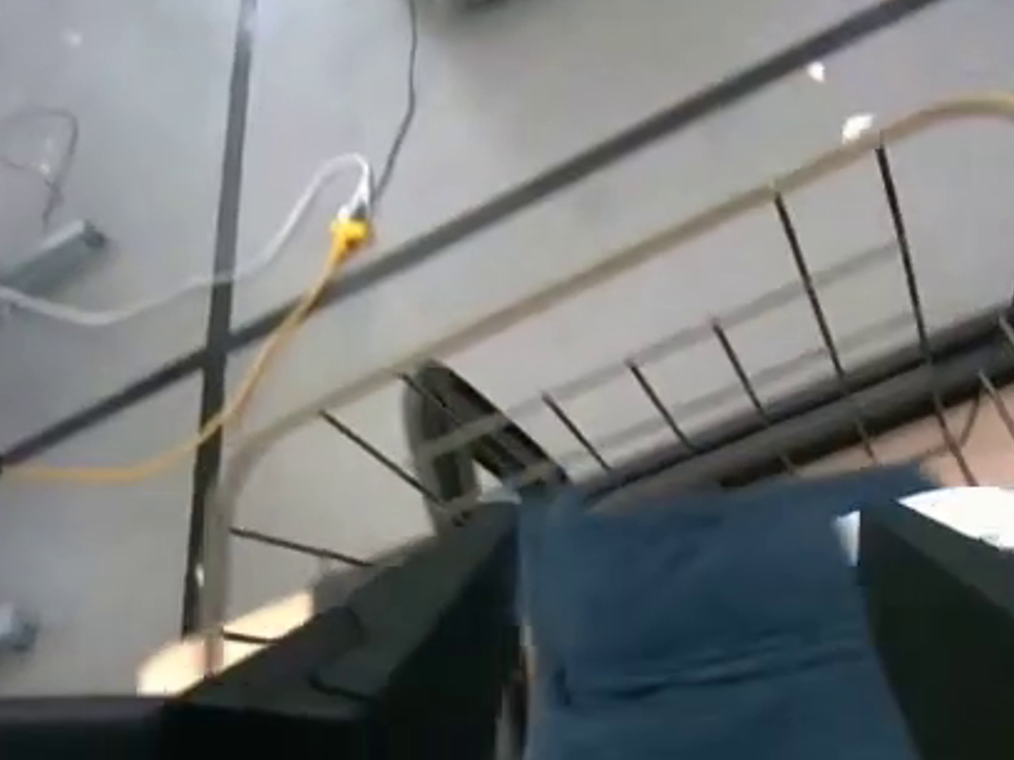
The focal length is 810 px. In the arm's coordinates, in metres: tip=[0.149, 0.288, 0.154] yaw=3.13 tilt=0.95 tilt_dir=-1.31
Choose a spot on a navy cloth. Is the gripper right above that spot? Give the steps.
Navy cloth: pixel (714, 711)
Going straight down, the gripper lands at: (806, 676)
Offset right in the picture: about -0.023 m
Offset up in the picture: about -0.006 m
Picture right, in the arm's axes = (cos(yaw), sin(yaw)) = (cos(3.13), sin(3.13)) = (-1.000, 0.012)
Picture up, in the arm's axes = (-sin(yaw), cos(yaw)) = (-0.012, -1.000)
Move = offset right * picture right + offset up * picture up = -0.023 * (-1.000, 0.012) + (-0.006) * (-0.012, -1.000) = (0.023, 0.006) m
Target = tip + move = (0.149, 0.288) + (0.023, 0.006) = (0.172, 0.294) m
Length of the move = sqrt(0.023^2 + 0.006^2) = 0.024 m
Lined up (within 0.02 m)? 0.024 >= 0.02, so no
